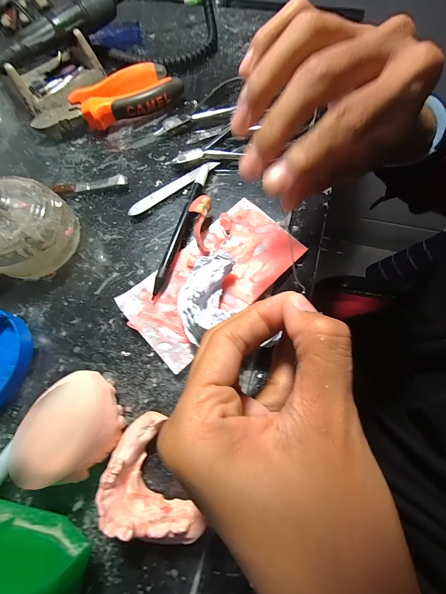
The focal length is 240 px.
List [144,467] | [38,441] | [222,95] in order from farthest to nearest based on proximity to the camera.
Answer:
1. [222,95]
2. [144,467]
3. [38,441]

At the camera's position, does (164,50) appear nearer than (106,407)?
No

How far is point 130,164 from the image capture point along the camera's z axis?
248 mm

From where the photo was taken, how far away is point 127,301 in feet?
0.61

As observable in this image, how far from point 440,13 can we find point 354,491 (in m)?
0.84

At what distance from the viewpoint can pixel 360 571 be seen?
0.202 ft

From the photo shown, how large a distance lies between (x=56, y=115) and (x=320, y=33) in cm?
27.5

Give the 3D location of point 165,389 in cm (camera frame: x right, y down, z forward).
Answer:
(-4.1, 6.7, 17.4)

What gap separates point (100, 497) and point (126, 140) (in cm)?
30.9

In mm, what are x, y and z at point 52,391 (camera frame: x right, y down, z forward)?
(-107, 60, 151)

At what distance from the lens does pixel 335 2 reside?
1.671 feet

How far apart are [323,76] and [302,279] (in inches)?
5.08

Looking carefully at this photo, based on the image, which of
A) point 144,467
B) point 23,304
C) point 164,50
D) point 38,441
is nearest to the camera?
point 38,441

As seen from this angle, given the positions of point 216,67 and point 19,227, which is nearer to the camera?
point 19,227

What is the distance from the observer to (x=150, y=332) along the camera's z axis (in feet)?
0.59

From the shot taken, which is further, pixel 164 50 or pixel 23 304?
pixel 164 50

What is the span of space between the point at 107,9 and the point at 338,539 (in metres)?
0.46

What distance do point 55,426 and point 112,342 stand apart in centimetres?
6.3

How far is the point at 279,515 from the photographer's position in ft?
0.21

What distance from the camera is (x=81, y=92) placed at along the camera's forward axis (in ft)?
0.82

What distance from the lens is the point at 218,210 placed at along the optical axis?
224mm

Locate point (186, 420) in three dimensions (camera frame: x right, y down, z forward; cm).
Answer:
(-1.1, 3.9, 7.5)

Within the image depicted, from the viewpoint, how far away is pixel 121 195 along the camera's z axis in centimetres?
23.3
